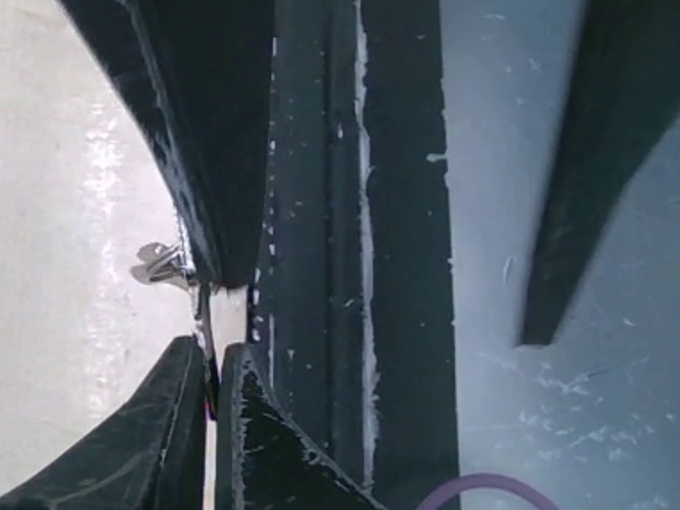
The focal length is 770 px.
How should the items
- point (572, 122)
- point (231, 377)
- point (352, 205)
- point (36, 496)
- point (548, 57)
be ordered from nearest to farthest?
point (36, 496), point (572, 122), point (231, 377), point (352, 205), point (548, 57)

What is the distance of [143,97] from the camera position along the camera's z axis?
0.360 feet

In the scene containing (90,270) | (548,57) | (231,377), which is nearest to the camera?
(231,377)

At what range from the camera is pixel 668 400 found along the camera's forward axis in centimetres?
44.2

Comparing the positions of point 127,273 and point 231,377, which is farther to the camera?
point 127,273

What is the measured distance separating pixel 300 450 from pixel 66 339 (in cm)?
33.9

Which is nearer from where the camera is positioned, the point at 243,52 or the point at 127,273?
the point at 243,52

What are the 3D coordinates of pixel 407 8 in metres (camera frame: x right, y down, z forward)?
(0.040, -0.151, 0.470)

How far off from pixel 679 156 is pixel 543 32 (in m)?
0.109

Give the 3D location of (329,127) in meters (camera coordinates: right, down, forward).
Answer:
(-0.008, -0.074, 0.445)

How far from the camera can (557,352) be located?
0.437m

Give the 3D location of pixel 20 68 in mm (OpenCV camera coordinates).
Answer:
(-186, -109, 425)

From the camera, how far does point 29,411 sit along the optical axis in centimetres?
38.7

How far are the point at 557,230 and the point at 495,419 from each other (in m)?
0.331

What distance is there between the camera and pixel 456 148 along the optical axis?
45.4 cm

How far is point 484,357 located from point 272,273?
124mm

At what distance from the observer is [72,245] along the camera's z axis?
0.409 m

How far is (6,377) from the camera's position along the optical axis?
38.8 centimetres

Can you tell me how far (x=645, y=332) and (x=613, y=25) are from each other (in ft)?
1.300

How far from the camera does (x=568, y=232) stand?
0.109 m

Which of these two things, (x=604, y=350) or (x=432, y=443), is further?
(x=604, y=350)

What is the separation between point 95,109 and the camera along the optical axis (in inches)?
16.85

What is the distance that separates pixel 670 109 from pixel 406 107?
0.369 metres
